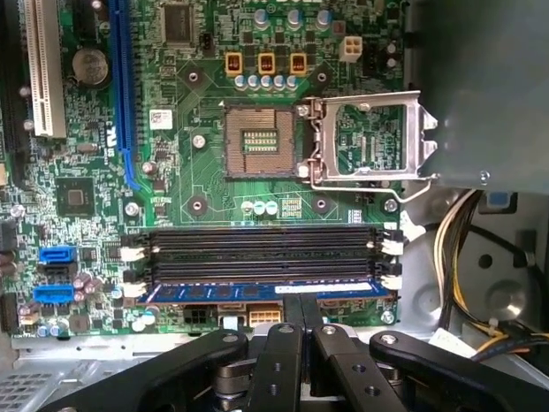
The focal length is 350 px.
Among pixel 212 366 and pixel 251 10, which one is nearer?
pixel 212 366

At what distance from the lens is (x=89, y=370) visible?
0.213m

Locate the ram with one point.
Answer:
(240, 290)

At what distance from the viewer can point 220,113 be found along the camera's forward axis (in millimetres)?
206

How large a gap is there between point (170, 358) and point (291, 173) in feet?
0.436

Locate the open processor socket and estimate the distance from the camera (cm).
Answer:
(261,141), 20.8 cm

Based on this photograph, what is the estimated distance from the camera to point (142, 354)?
0.223 metres

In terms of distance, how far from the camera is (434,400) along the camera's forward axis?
0.094 metres

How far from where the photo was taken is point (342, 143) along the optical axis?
0.693 feet

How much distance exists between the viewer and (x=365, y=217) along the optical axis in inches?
8.52

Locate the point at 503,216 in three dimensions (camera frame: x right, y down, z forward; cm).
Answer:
(15.3, 0.7, 23.1)

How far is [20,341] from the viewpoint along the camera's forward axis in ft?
0.723

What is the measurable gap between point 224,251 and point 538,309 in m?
0.219

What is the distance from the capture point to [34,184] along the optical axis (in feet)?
0.672

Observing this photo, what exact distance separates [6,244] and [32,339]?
0.066 metres

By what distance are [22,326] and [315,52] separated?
0.243 meters

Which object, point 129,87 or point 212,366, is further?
point 129,87

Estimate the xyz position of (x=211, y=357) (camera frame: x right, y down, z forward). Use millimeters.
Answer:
(-18, 44, 100)

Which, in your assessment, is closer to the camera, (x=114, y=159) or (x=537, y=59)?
(x=537, y=59)
